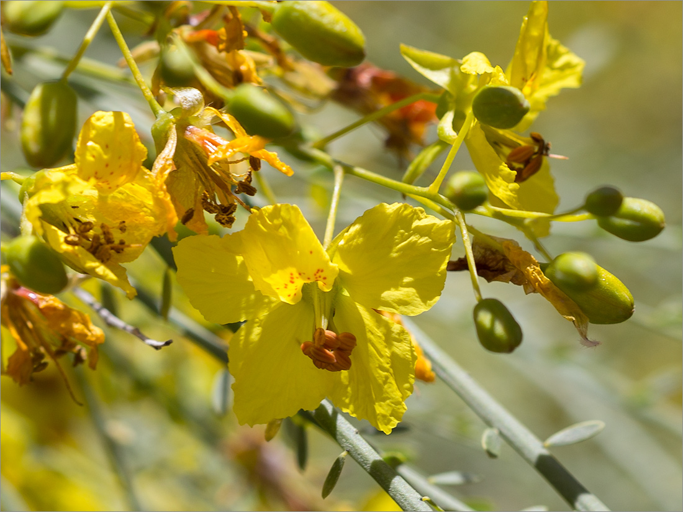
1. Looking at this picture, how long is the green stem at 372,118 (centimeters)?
1.3
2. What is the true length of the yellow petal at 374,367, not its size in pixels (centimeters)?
1.2
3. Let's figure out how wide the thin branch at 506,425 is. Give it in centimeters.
0.2
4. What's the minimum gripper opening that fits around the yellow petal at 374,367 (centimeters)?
0.7
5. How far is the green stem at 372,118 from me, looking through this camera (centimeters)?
9.2
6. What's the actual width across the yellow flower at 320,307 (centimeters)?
2.1
